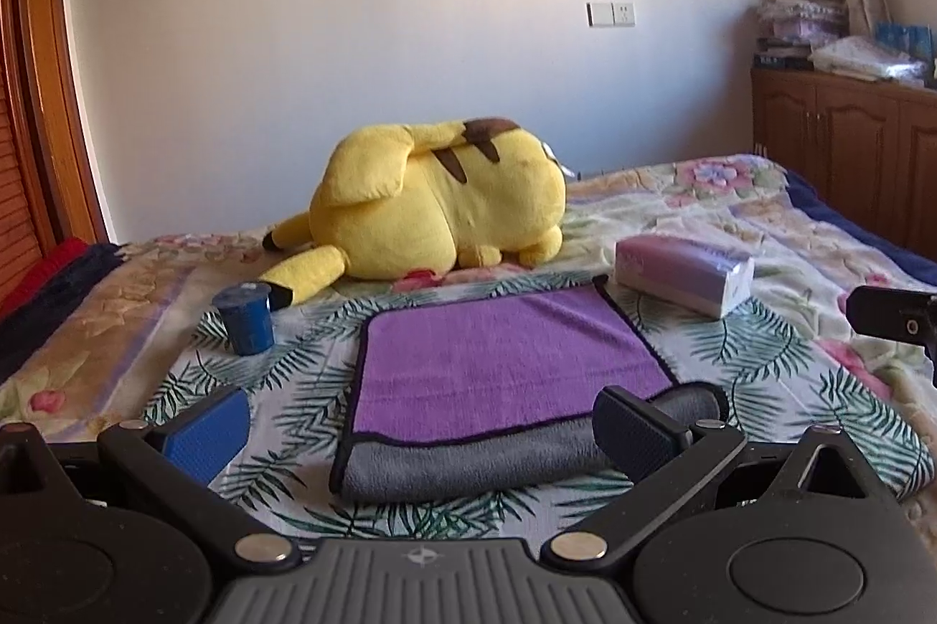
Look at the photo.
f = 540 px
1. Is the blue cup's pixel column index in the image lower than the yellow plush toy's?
Yes.
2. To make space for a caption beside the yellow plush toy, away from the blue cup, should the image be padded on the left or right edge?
Right.
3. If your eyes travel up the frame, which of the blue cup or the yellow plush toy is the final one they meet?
The yellow plush toy.
